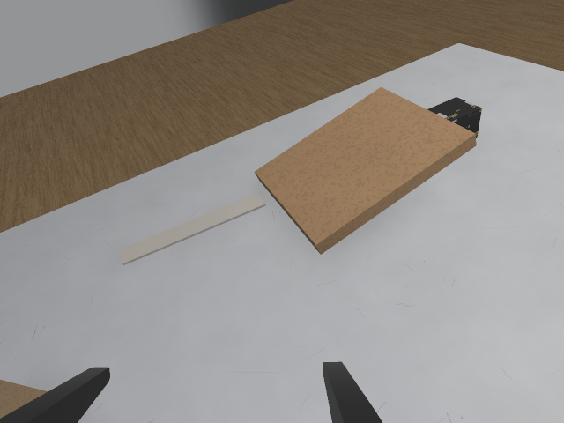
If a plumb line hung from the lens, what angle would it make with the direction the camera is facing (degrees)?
50
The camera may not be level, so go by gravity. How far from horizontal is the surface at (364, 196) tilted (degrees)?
13
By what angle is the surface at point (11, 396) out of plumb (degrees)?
90
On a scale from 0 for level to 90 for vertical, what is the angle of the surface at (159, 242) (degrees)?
1
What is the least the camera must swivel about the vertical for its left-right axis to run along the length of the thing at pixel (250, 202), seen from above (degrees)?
24
